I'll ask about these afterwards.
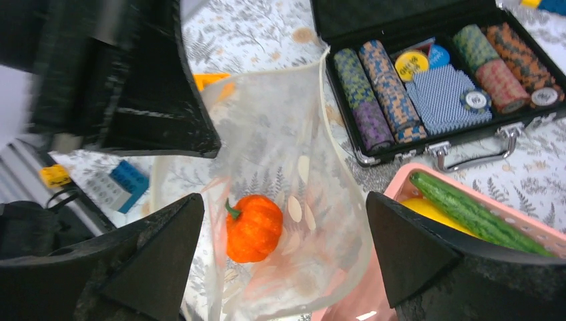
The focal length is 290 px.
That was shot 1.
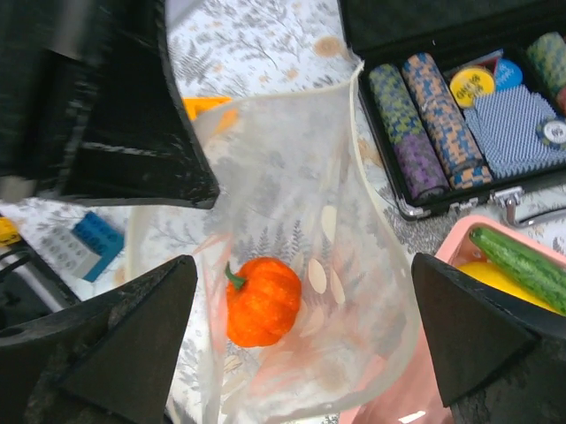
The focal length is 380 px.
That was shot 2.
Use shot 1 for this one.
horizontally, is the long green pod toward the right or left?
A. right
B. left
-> A
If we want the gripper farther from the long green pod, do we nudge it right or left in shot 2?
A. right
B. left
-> B
